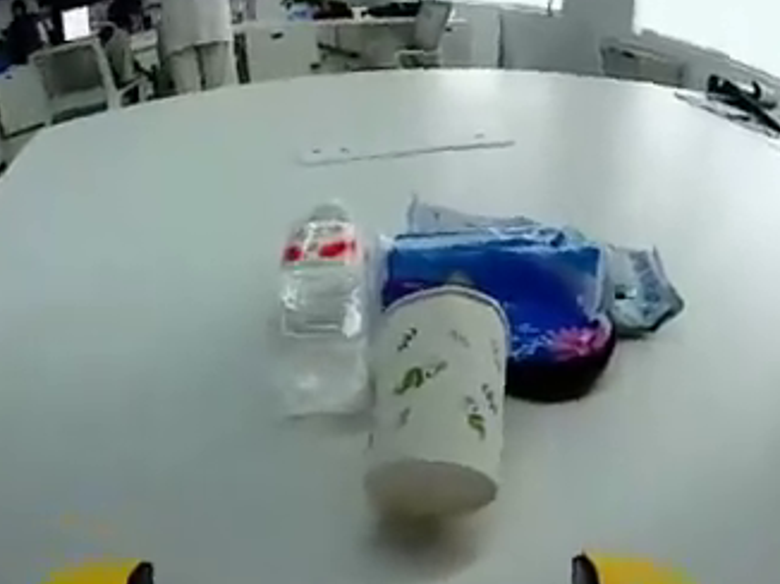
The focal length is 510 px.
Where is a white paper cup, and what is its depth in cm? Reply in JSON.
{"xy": [439, 345], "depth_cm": 20.6}
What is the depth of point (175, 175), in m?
0.55
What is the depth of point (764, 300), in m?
0.35
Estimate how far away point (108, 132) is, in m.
0.75
